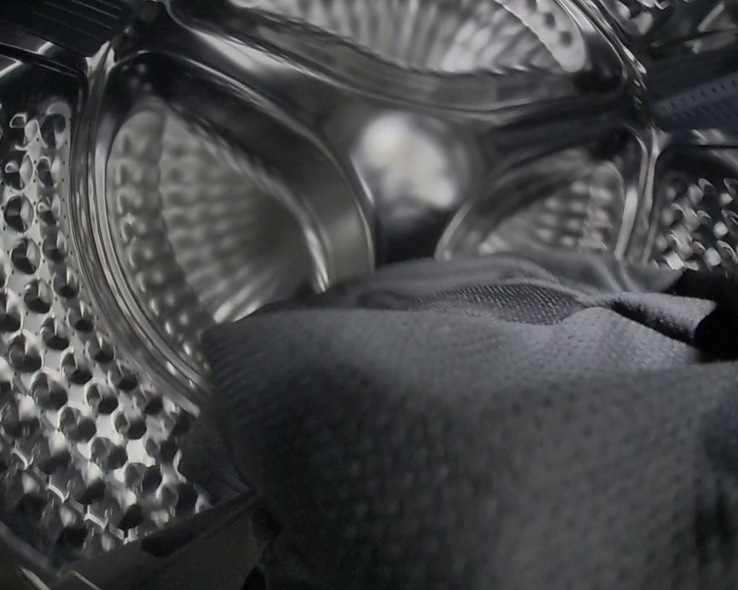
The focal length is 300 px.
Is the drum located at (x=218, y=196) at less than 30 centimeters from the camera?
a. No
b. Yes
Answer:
b
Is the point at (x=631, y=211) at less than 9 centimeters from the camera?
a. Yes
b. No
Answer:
b
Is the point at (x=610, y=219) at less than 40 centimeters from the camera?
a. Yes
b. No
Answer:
a
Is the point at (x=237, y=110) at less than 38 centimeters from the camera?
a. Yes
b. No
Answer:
a
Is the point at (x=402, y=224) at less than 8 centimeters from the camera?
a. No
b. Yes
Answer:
a
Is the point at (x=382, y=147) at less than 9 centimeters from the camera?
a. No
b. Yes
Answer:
a
